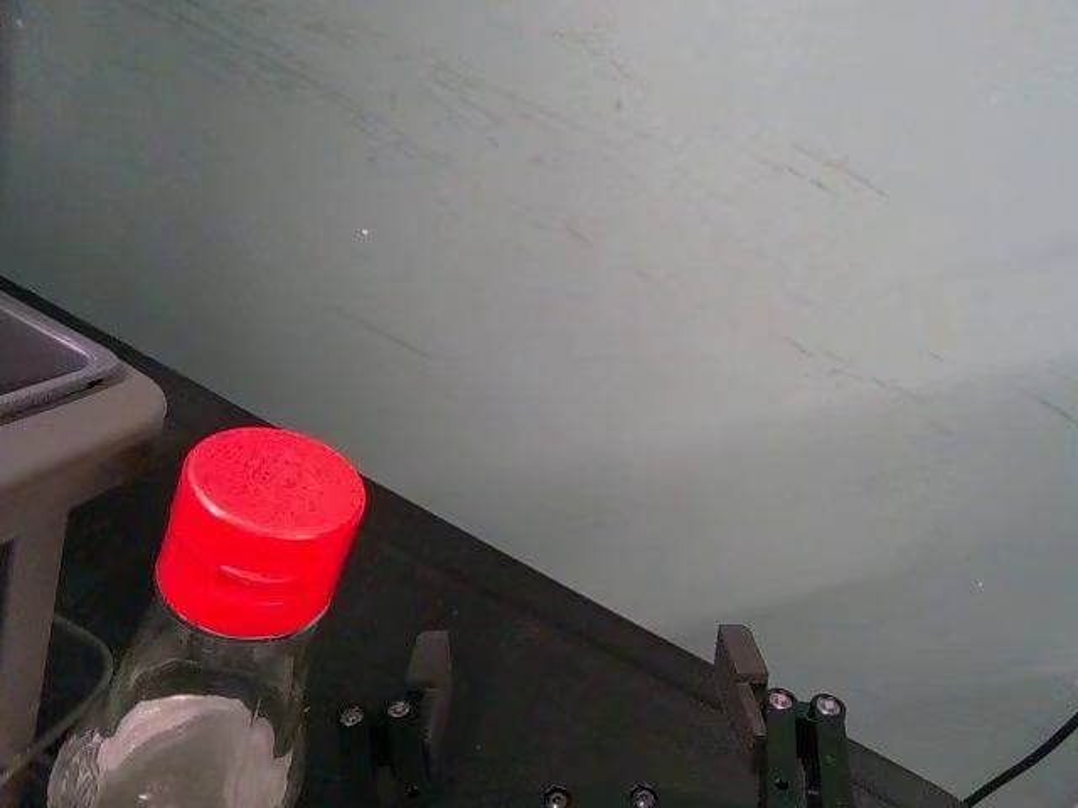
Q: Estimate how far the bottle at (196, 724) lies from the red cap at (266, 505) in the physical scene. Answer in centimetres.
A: 4.7
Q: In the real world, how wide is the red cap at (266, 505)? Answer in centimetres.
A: 2.7
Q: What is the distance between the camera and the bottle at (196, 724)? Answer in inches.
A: 4.5
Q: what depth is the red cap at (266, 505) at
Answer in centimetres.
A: 9.9
